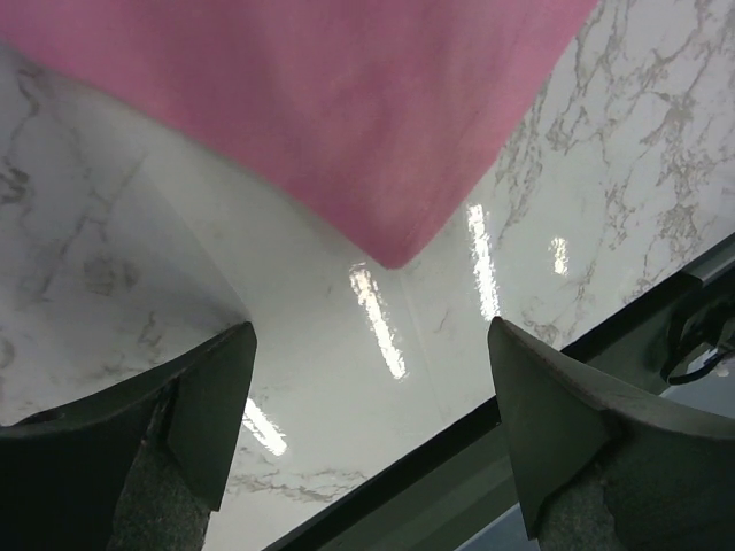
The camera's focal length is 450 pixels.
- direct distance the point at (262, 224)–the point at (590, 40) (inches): 5
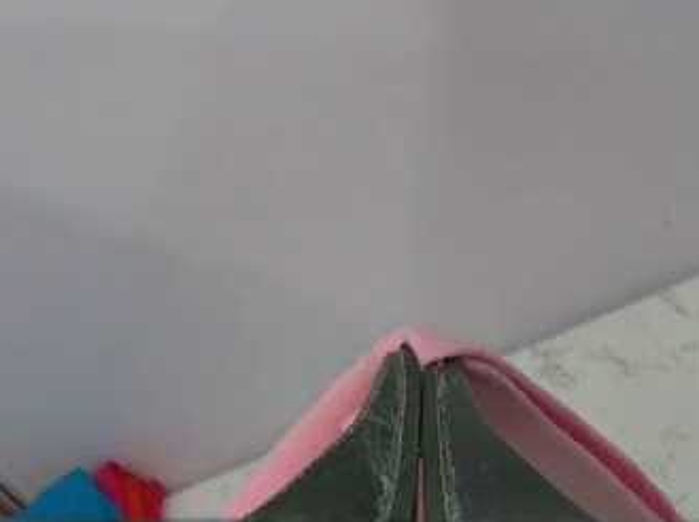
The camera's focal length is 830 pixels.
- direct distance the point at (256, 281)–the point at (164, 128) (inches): 8
